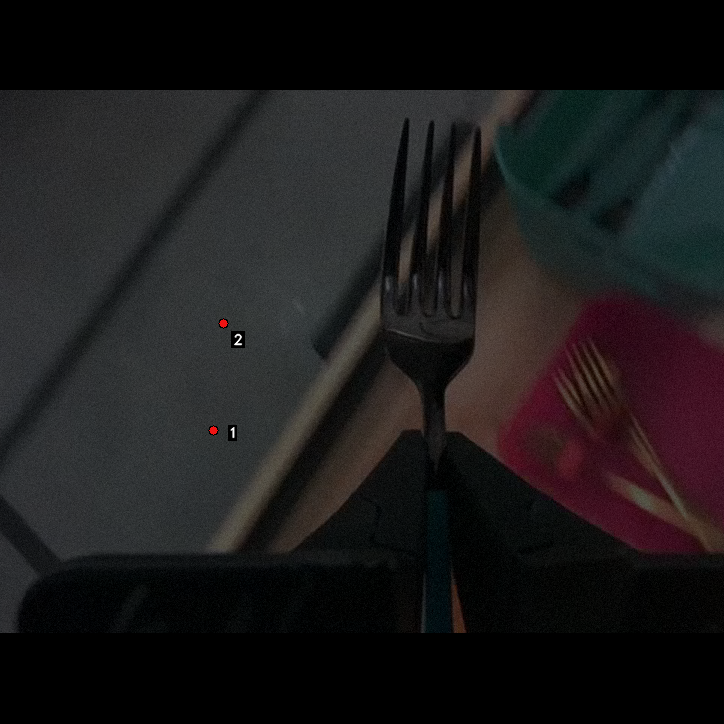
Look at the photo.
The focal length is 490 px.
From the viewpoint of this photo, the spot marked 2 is 1.42m away.
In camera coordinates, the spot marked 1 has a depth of 1.36m.
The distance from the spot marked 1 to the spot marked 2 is 0.31m.
